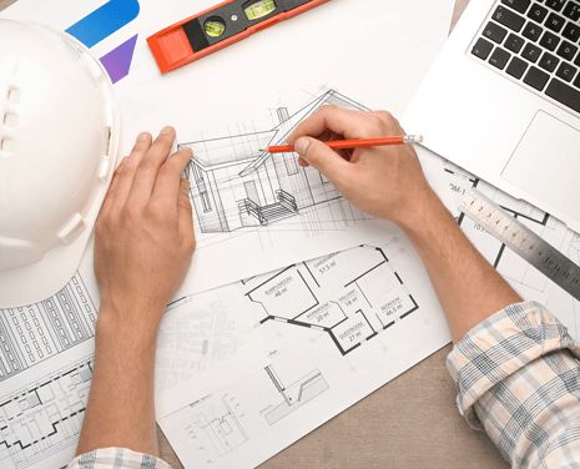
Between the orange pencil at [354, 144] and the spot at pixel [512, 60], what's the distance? 191 mm
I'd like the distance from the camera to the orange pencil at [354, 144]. 965 mm
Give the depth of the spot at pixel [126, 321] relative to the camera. 995 mm
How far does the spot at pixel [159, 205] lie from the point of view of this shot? 999 mm
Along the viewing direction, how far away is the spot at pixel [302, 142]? 976 mm
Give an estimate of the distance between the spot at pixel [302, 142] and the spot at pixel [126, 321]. 246 mm
